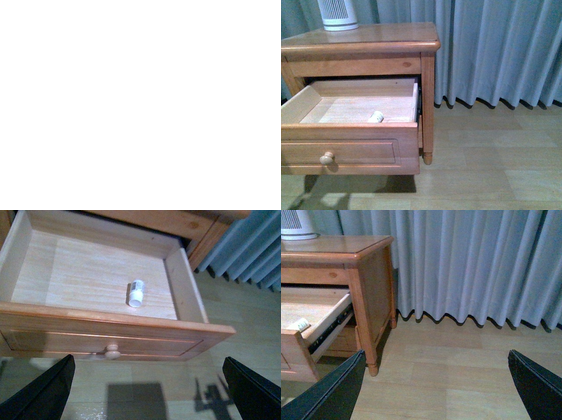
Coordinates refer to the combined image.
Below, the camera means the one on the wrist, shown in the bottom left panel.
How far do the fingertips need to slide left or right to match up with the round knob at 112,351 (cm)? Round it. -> Looks like 4 cm left.
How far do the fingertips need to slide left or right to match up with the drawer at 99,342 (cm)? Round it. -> Looks like 6 cm left.
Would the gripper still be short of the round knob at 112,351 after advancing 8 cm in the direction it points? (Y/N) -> Y
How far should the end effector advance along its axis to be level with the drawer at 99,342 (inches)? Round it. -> I'd say 6 in.
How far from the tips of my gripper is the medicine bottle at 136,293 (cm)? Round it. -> About 31 cm from the medicine bottle at 136,293.
